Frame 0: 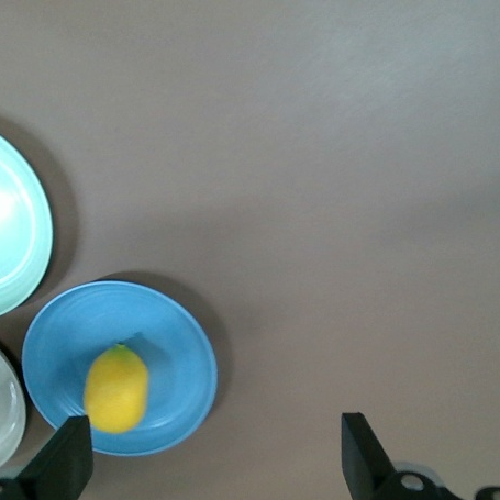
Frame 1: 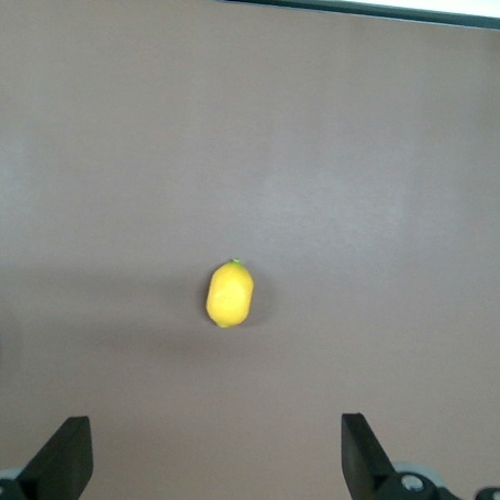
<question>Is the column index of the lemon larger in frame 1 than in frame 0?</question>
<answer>Yes</answer>
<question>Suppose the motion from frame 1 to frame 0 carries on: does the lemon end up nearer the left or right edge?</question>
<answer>Left</answer>
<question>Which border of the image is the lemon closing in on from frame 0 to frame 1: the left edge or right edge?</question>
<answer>Right edge</answer>
